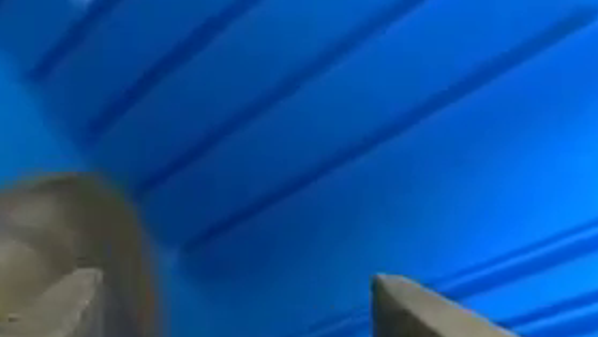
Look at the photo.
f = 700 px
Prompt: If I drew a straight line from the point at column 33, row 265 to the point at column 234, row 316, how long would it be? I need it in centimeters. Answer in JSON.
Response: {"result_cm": 12.2}

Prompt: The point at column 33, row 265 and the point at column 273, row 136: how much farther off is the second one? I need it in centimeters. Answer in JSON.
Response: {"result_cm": 11.6}

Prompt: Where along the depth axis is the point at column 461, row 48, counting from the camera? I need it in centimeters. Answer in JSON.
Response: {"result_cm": 22.2}

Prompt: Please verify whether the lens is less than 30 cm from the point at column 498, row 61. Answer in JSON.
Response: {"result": true}

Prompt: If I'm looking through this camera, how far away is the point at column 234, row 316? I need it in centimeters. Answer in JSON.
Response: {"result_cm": 25.4}

